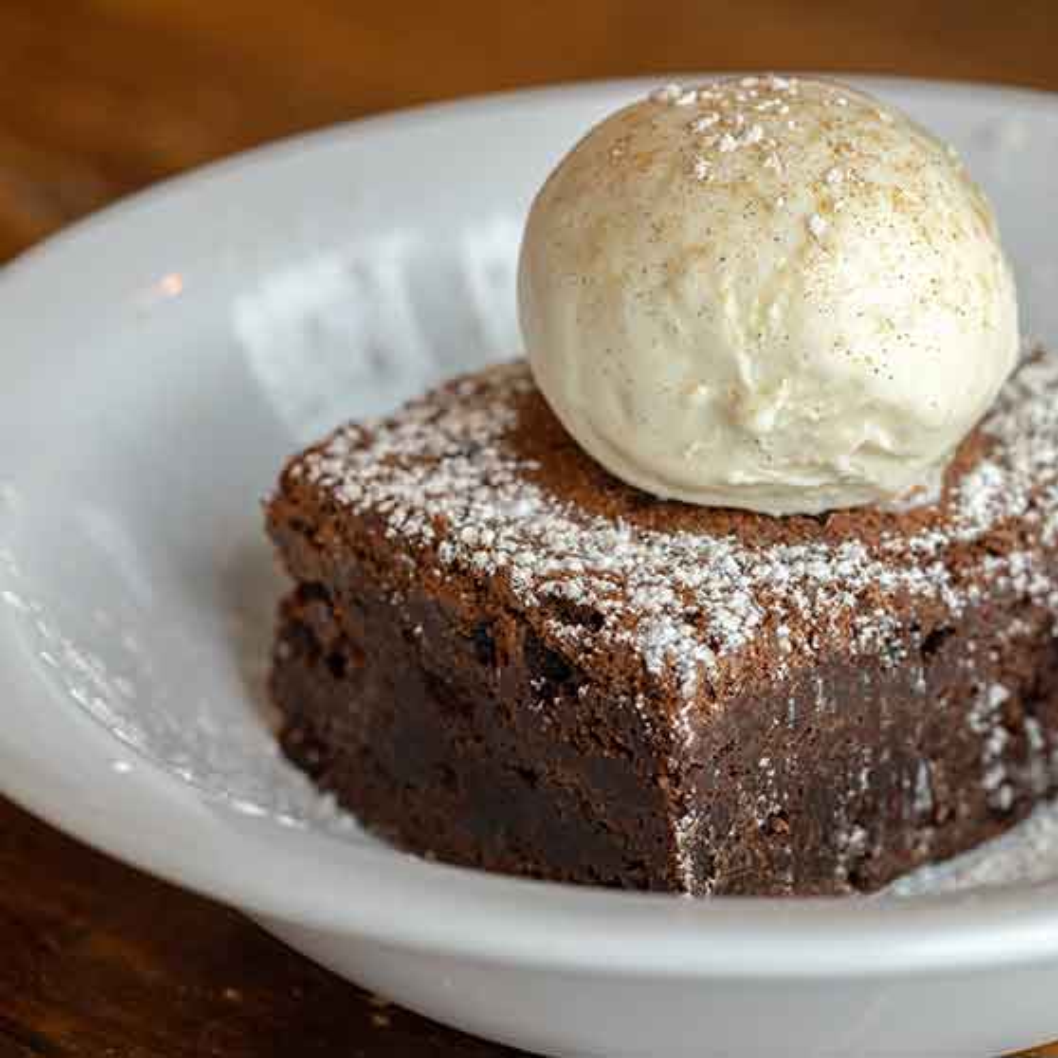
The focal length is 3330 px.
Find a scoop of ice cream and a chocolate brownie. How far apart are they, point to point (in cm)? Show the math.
Scoop of ice cream: pixel (765, 298), depth ≈ 33.8 cm
Chocolate brownie: pixel (715, 641), depth ≈ 32.6 cm
Offset in the image plane ≈ 3.5 cm
Depth offset = 33.8 - 32.6 = 1.2 cm
Distance = √(offset in the image plane² + depth offset²) = √(3.5² + 1.2²) = 3.7 cm
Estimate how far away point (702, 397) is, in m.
0.340
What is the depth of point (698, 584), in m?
0.334
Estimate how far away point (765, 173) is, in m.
0.343
